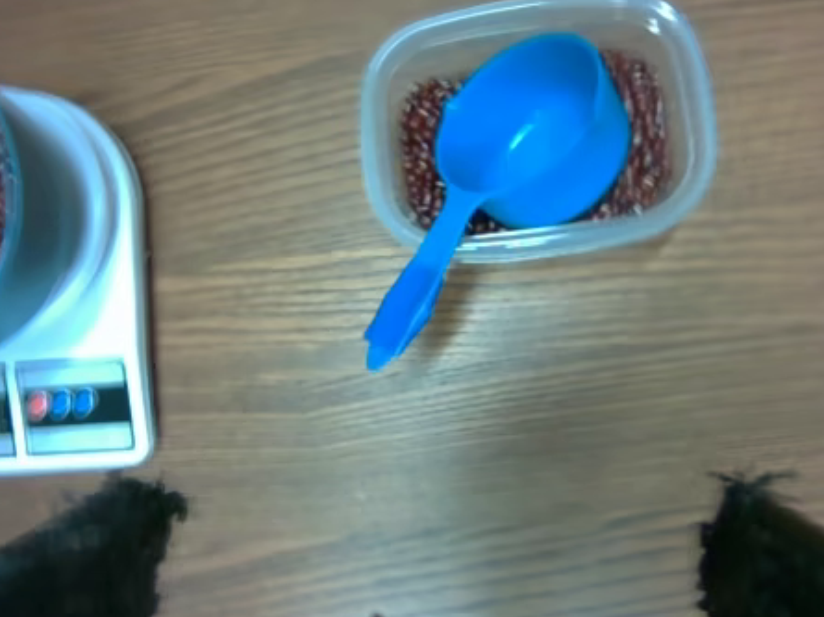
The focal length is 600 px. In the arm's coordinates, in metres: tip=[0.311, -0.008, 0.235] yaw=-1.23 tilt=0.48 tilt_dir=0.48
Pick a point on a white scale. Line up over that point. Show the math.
White scale: pixel (36, 408)
Spot straight below the gripper: (478, 373)
Offset right in the image ≈ -0.256 m
Offset up in the image ≈ -0.023 m
Image right, in the arm's axes = (cos(yaw), sin(yaw)) = (cos(-1.23), sin(-1.23)) = (0.334, -0.942)
Image up, in the arm's axes = (-sin(yaw), cos(yaw)) = (0.942, 0.334)
Move = offset right · image right + offset up · image up = -0.256 · (0.334, -0.942) + (-0.023) · (0.942, 0.334) = (-0.107, 0.233) m
New position = tip + move = (0.311, -0.008) + (-0.107, 0.233) = (0.204, 0.225) m
Length of the move = √((-0.107)² + 0.233²) = 0.256 m
Lined up before moving (within 0.02 m)? 0.256 ≥ 0.02, so no
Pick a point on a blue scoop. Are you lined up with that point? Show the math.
Blue scoop: pixel (534, 134)
Spot straight below the gripper: (478, 373)
Offset right in the image ≈ 0.029 m
Offset up in the image ≈ 0.128 m
Image right, in the arm's axes = (cos(yaw), sin(yaw)) = (cos(-1.23), sin(-1.23)) = (0.334, -0.942)
Image up, in the arm's axes = (-sin(yaw), cos(yaw)) = (0.942, 0.334)
Move = offset right · image right + offset up · image up = 0.029 · (0.334, -0.942) + 0.128 · (0.942, 0.334) = (0.130, 0.015) m
New position = tip + move = (0.311, -0.008) + (0.130, 0.015) = (0.441, 0.007) m
Length of the move = √(0.130² + 0.015²) = 0.131 m
Lined up (within 0.02 m)? 0.131 ≥ 0.02, so no
